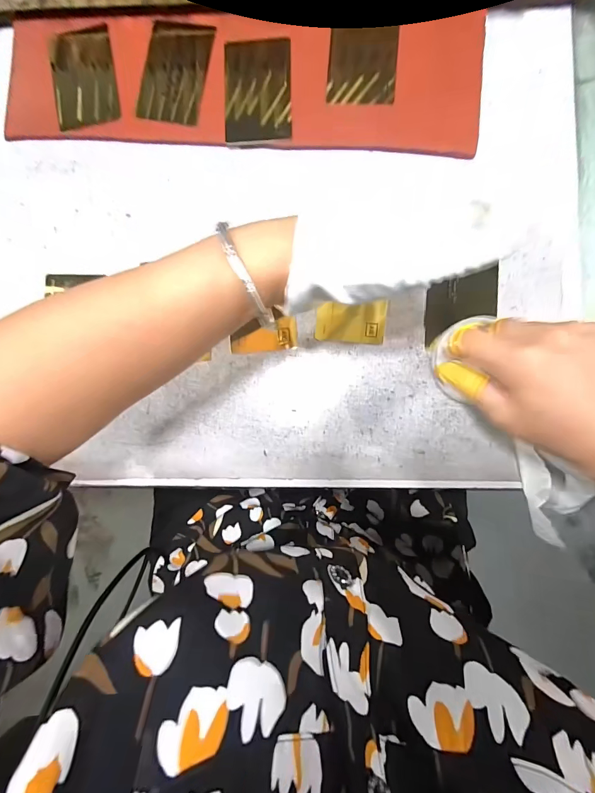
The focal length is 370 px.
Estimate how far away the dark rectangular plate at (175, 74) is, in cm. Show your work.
Opposite edges: (184, 24), (164, 122)
Physical size ≈ 8.1 cm
Size in the image = sqrt((184 - 164)^2 + (122 - 24)^2) = 100 px
Distance = focal length * physical size / size in the image = 370 * 8.1 / 100 = 30.0 cm
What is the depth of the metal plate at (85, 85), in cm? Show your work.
Opposite edges: (76, 31), (91, 126)
Physical size ≈ 7.9 cm
Size in the image = sqrt((91 - 76)^2 + (126 - 31)^2) = 96 px
Distance = focal length * physical size / size in the image = 370 * 7.9 / 96 = 30.4 cm
